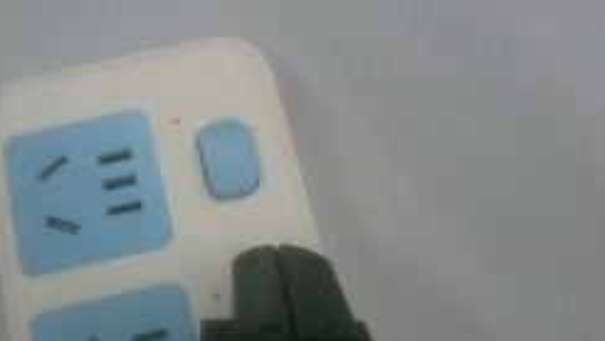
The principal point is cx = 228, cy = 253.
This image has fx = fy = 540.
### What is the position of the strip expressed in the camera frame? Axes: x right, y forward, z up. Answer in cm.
[-3.4, 12.0, 1.1]

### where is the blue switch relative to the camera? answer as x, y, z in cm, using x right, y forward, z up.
[0.0, 12.0, 2.1]

